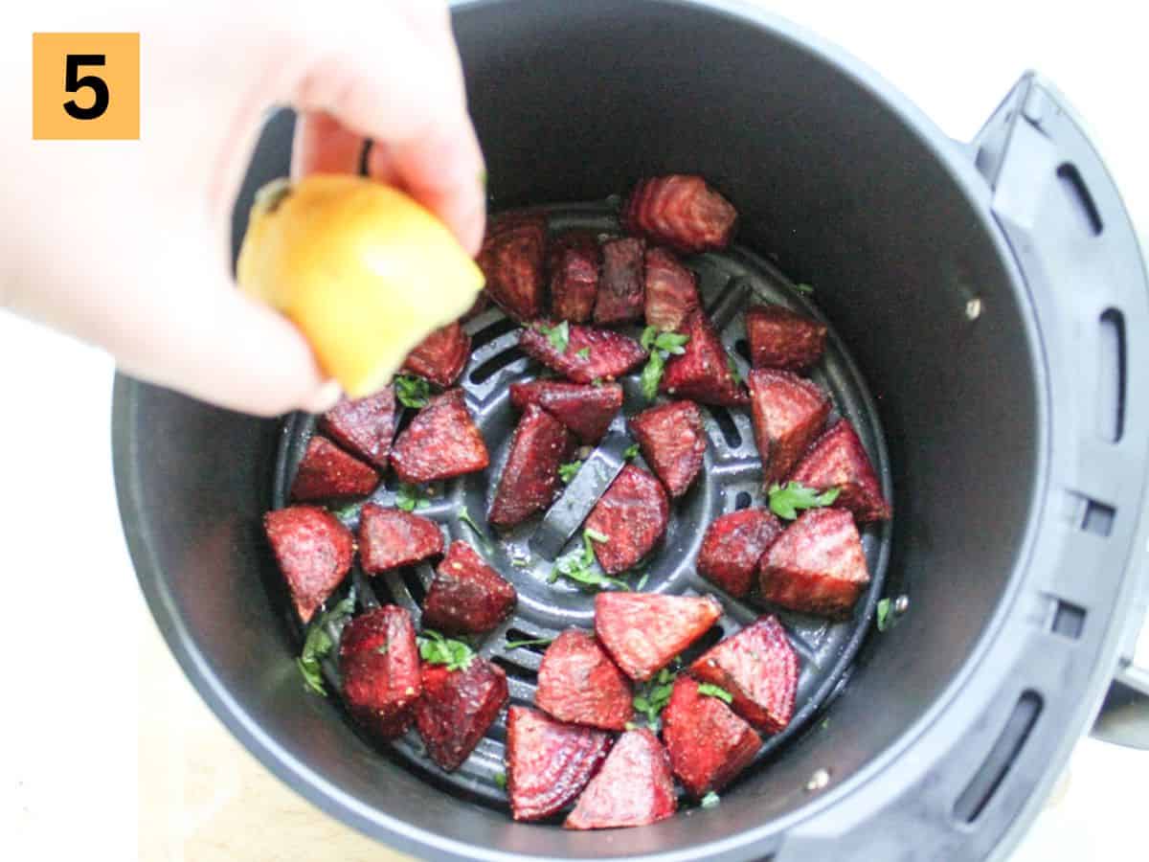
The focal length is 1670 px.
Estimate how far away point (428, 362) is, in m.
0.543
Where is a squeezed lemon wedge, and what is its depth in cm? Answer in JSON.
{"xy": [354, 272], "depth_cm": 37.7}
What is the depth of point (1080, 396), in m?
0.421
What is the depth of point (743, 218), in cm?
55.2
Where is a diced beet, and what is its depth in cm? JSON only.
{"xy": [380, 669], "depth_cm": 50.2}
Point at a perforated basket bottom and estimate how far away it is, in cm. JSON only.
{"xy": [684, 527], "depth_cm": 55.1}
